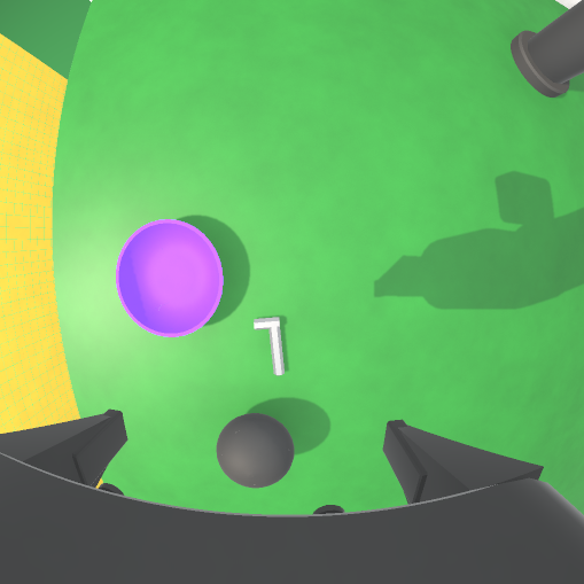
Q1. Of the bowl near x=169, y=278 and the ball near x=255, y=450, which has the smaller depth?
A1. ball

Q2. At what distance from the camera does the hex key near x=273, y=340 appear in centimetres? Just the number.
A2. 25.1

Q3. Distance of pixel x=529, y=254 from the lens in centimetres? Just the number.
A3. 25.3

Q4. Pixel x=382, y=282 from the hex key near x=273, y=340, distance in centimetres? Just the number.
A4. 10.3

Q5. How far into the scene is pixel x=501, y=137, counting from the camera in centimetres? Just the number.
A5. 23.5

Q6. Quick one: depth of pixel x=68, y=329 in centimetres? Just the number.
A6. 25.4

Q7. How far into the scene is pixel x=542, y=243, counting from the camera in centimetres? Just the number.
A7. 25.1

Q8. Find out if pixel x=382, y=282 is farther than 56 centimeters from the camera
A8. no

